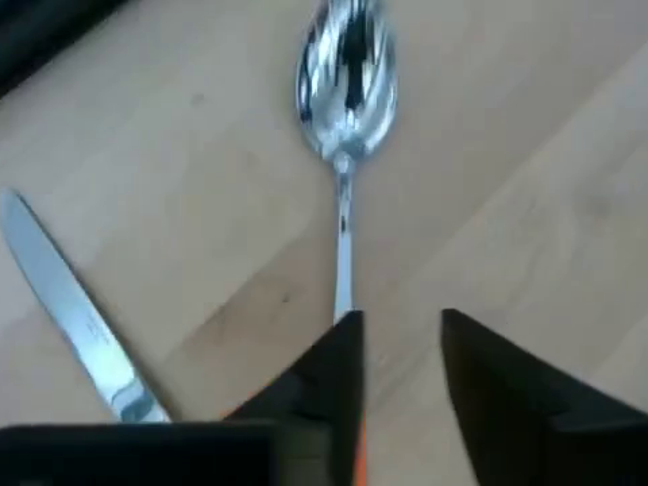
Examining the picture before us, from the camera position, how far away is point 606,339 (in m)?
0.20

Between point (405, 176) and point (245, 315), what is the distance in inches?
3.62

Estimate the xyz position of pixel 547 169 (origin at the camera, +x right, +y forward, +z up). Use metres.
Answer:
(0.108, 0.203, 0.036)

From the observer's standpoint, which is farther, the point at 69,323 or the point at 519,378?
the point at 69,323

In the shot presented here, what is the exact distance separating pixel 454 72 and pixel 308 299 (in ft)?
0.41

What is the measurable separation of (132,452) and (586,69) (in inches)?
9.82

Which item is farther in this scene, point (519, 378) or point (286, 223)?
point (286, 223)

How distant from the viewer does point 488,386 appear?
0.07 metres

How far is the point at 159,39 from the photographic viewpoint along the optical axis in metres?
0.18

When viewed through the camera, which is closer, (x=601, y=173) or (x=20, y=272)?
(x=20, y=272)

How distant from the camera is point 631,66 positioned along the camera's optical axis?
0.21m

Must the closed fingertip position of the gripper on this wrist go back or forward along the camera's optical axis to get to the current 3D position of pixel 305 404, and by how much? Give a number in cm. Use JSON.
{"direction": "back", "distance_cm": 4.6}

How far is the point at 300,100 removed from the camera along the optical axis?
0.18 metres

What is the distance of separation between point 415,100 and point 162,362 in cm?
15.5

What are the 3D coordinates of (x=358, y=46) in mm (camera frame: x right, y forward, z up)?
(14, 178, 80)

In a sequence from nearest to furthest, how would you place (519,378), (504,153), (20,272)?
1. (519,378)
2. (20,272)
3. (504,153)

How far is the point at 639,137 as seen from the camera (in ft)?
0.69

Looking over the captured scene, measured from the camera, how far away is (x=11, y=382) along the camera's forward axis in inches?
6.73

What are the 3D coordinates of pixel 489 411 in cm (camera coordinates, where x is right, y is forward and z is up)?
(2.9, 7.3, -2.9)

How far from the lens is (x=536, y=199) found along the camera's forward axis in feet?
0.66

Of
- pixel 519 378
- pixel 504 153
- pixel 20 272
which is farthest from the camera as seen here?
pixel 504 153

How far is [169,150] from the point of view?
182 mm

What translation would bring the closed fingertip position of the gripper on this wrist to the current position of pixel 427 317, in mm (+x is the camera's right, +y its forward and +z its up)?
(28, 85, -13)

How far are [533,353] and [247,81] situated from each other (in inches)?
7.02

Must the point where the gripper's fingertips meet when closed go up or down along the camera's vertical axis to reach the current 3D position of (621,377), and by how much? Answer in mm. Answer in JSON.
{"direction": "down", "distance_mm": 47}

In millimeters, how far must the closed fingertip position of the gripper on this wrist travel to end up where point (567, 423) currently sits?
57
